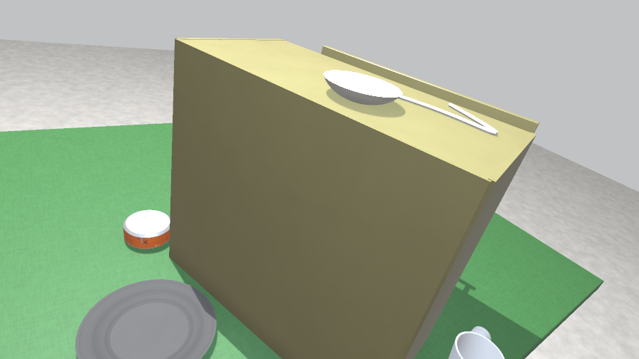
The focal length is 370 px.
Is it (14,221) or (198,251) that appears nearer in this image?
(198,251)

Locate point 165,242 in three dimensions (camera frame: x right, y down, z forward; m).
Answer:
(-0.295, 0.121, 0.715)

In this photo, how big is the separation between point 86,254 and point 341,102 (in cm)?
54.2

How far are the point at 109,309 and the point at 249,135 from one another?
350mm

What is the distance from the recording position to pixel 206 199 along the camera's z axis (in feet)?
1.865

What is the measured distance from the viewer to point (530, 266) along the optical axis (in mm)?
925

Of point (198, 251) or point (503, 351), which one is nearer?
point (198, 251)

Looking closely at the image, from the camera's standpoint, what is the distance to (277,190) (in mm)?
469

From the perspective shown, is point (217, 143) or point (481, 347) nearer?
point (217, 143)

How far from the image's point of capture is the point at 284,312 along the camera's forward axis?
20.84 inches

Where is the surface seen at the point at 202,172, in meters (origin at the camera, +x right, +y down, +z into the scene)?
(-0.173, -0.010, 0.555)

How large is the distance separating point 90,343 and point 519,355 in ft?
2.281

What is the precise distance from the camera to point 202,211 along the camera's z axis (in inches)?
23.04

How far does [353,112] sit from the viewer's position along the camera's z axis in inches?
15.56

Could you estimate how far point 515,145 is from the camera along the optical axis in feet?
1.365

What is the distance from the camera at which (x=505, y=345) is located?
0.684 m

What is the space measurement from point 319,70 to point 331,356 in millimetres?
388
